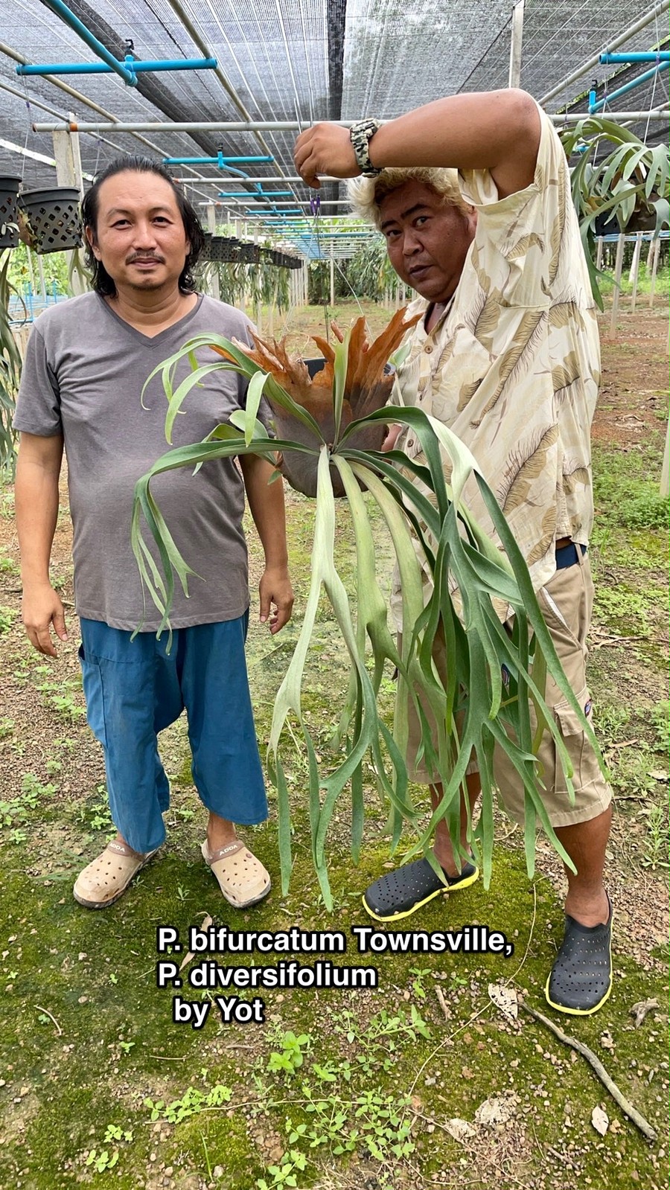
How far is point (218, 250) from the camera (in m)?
5.492
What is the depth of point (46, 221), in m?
2.613
